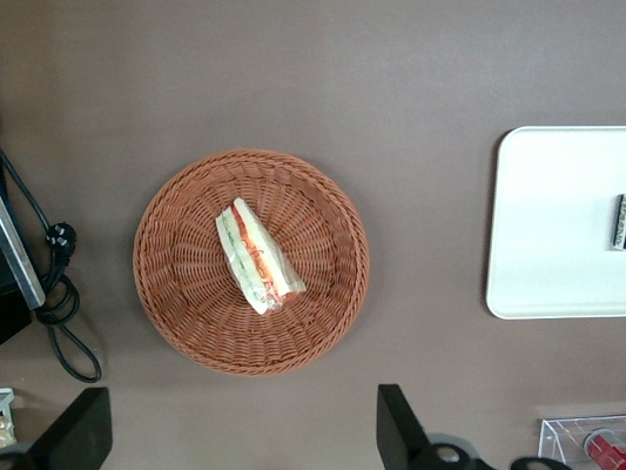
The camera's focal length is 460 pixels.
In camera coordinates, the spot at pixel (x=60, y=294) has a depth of twenty-four inches.
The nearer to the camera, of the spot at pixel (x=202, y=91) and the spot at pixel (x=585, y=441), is the spot at pixel (x=202, y=91).
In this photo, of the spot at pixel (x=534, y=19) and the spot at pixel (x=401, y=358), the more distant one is the spot at pixel (x=401, y=358).
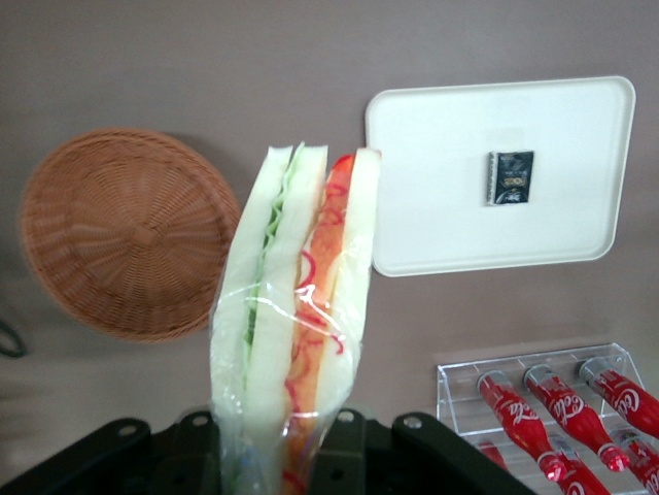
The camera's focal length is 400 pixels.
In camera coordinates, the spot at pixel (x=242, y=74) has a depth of twenty-one inches.
